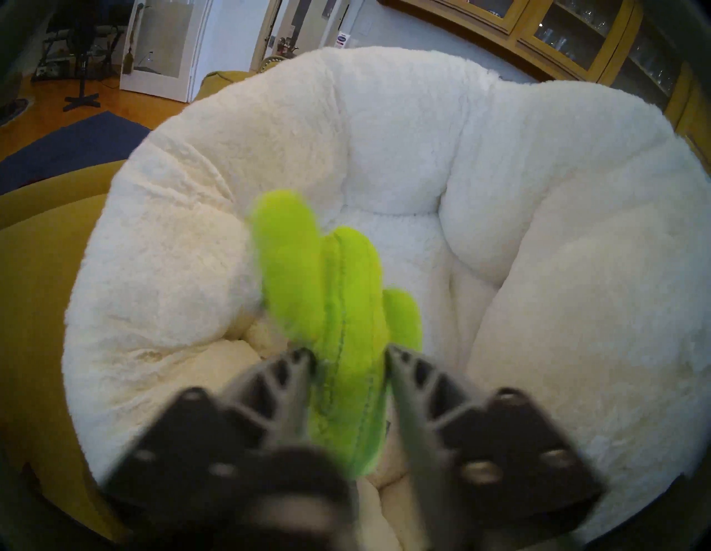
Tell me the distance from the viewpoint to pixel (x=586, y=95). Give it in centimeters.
Roughly 12.9 centimeters from the viewpoint.

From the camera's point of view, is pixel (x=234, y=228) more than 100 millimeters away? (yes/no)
yes

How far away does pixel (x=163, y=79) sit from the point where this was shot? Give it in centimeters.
That's 229.2 centimeters.

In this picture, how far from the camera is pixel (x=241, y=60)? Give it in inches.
Somewhere near 103.9 inches.

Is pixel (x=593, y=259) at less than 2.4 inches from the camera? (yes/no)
no

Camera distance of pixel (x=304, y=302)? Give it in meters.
Somewhere near 0.092 meters.

